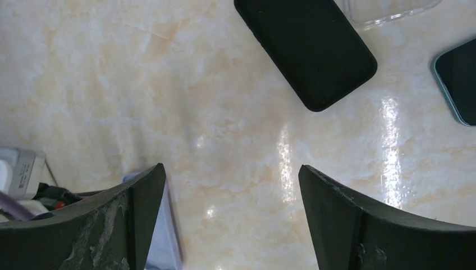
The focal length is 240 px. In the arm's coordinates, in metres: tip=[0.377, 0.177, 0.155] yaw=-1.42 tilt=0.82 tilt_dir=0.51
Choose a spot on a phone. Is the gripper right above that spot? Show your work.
Phone: pixel (453, 67)
Going straight down, the gripper lands at: (274, 141)
Error right in the image ≈ 0.157 m
Error up in the image ≈ 0.075 m
Image right, in the arm's axes = (cos(yaw), sin(yaw)) = (cos(-1.42), sin(-1.42)) = (0.150, -0.989)
Image up, in the arm's axes = (-sin(yaw), cos(yaw)) = (0.989, 0.150)
Move = error right · image right + error up · image up = 0.157 · (0.150, -0.989) + 0.075 · (0.989, 0.150) = (0.098, -0.144) m
Target = tip + move = (0.377, 0.177) + (0.098, -0.144) = (0.475, 0.033) m
Distance to move = √(0.098² + (-0.144)²) = 0.174 m
Lined up (within 0.02 m)? 0.174 ≥ 0.02, so no
